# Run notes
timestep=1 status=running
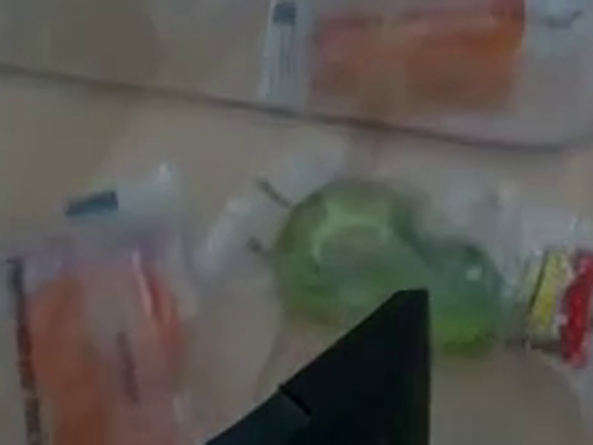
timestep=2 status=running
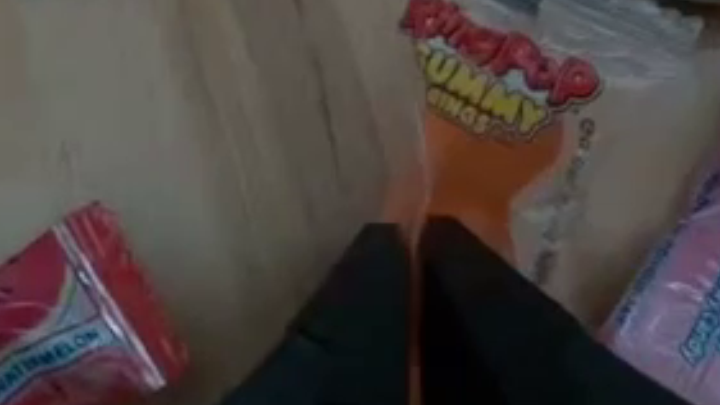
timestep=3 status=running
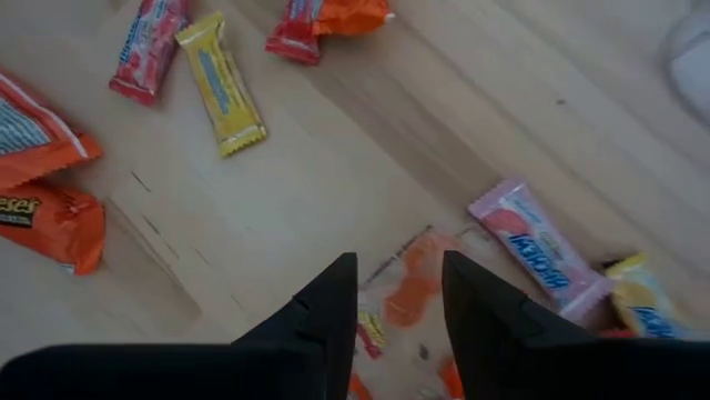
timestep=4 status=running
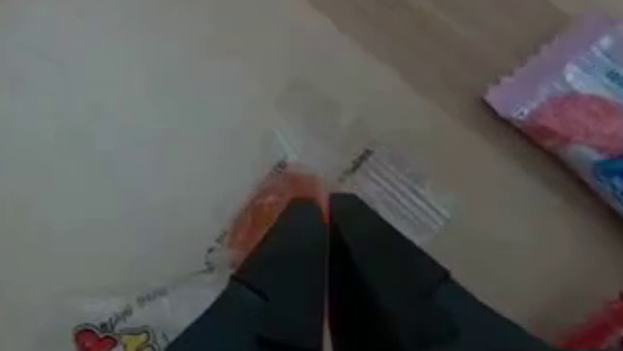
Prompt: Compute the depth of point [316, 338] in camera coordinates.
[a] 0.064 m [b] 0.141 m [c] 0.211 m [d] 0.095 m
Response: [a] 0.064 m

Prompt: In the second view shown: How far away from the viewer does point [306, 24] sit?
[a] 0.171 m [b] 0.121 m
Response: [b] 0.121 m

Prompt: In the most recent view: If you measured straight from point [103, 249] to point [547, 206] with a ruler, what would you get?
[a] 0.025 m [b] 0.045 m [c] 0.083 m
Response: [c] 0.083 m

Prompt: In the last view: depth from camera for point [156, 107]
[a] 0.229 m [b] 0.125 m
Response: [b] 0.125 m

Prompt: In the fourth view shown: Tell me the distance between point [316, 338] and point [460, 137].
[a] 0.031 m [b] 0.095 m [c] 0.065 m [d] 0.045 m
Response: [c] 0.065 m

